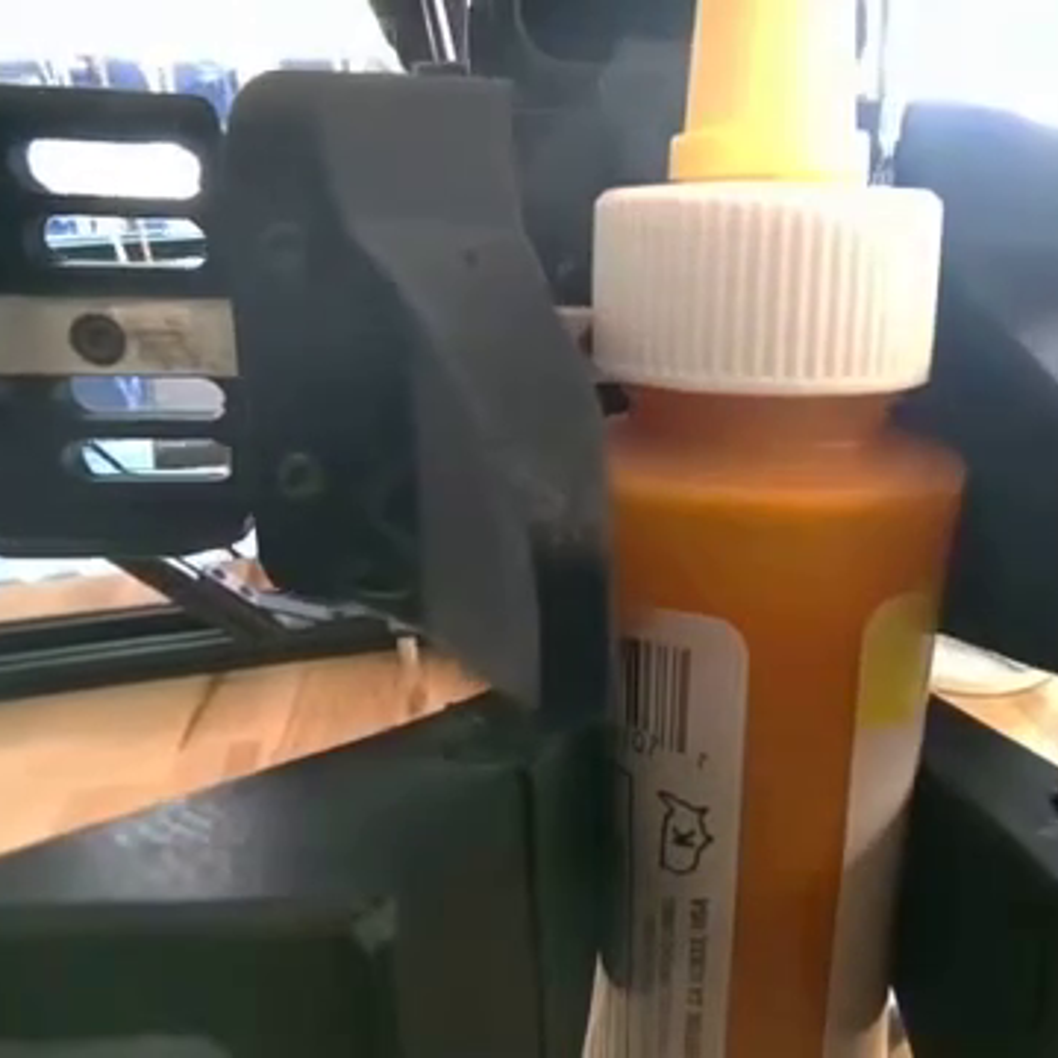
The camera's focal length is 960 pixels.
Query: please estimate depth for the white cap at 765,280
Use cm. Reply in plain English.
Result: As far as I can tell, the white cap at 765,280 is 6.5 cm from the camera.
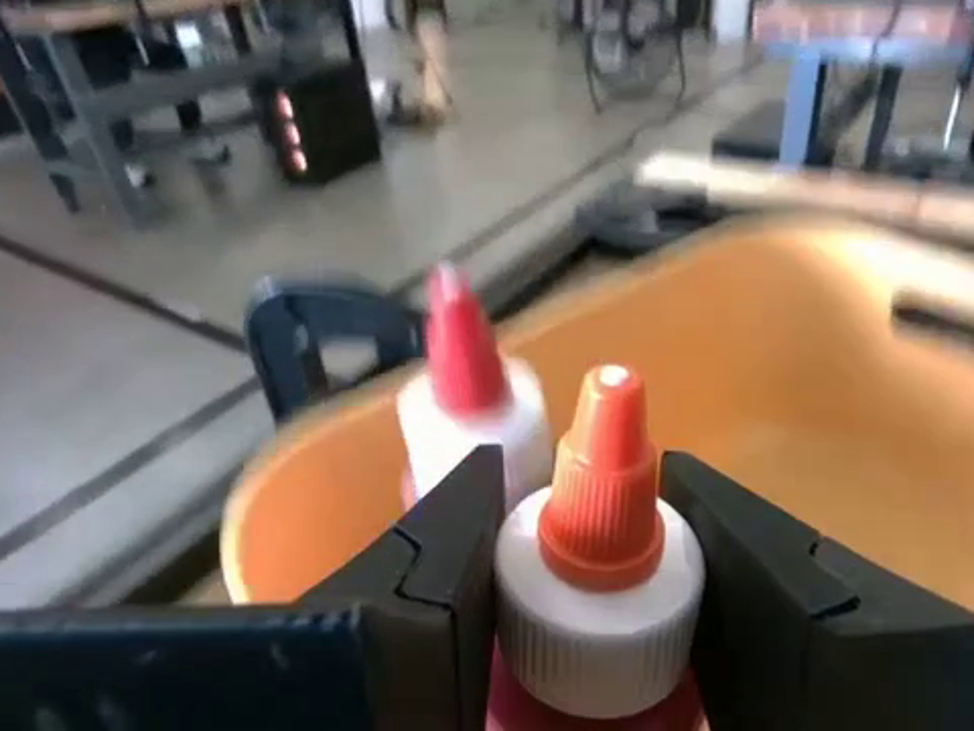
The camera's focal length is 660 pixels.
Query: please estimate depth for the orange nozzle at 601,520
Use cm. Reply in plain English.
Result: As far as I can tell, the orange nozzle at 601,520 is 7.3 cm from the camera.
